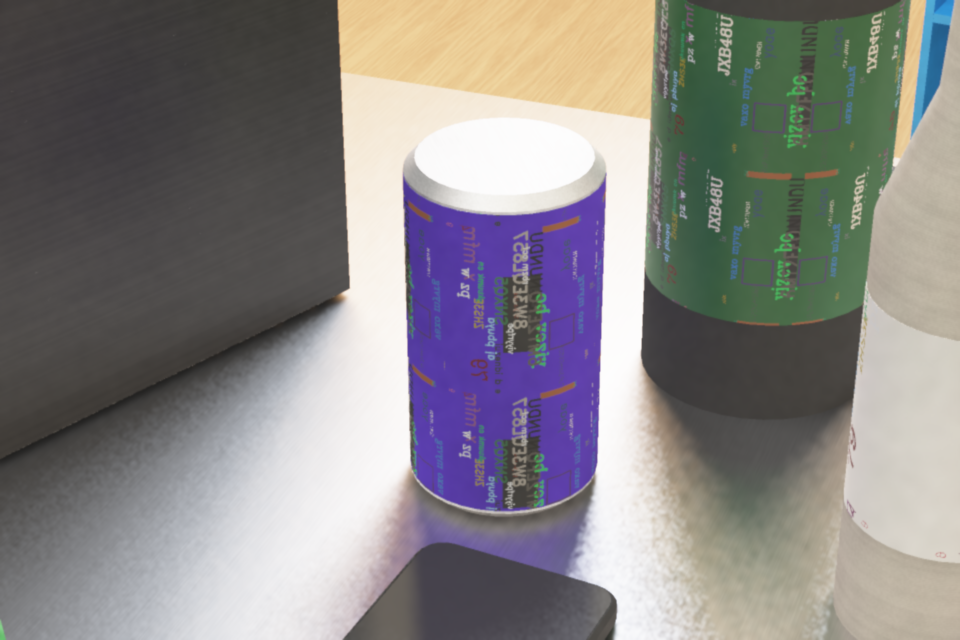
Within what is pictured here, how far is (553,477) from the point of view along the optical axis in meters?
0.660

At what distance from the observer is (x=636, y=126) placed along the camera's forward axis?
94.5cm

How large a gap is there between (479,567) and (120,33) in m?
0.219

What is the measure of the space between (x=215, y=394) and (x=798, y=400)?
217mm

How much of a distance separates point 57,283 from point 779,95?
0.258 metres

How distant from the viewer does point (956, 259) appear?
20.92 inches

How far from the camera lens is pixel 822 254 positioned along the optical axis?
0.688 metres

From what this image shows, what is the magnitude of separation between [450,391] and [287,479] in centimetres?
7.9

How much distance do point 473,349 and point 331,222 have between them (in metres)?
0.165

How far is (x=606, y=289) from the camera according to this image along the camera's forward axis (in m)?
0.805

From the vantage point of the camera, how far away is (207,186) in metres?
0.723

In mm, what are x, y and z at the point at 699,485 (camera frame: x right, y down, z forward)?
(77, 58, 683)

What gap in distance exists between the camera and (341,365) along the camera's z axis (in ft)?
2.473

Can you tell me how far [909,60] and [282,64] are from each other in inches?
85.37

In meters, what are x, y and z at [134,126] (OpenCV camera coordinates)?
(-0.121, -0.068, 0.687)

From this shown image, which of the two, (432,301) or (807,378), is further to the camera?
(807,378)

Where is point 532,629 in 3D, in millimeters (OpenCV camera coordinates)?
(16, 95, 602)

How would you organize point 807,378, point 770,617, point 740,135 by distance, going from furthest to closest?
1. point 807,378
2. point 740,135
3. point 770,617

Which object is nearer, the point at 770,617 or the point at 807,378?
the point at 770,617

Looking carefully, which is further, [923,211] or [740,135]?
[740,135]

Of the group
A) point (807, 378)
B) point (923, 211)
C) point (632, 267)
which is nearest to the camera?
point (923, 211)

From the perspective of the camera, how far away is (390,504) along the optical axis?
2.211 ft

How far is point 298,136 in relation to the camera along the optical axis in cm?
74.8
